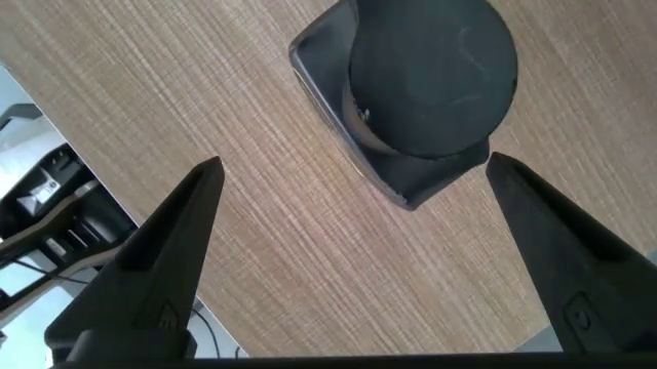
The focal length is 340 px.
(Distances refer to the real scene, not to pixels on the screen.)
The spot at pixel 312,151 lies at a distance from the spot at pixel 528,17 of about 0.139 m.
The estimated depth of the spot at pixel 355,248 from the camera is 0.195 m.
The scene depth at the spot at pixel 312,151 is 0.189 m.
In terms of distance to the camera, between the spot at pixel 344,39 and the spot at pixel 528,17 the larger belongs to the spot at pixel 528,17.
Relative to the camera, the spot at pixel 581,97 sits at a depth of 0.188 m.
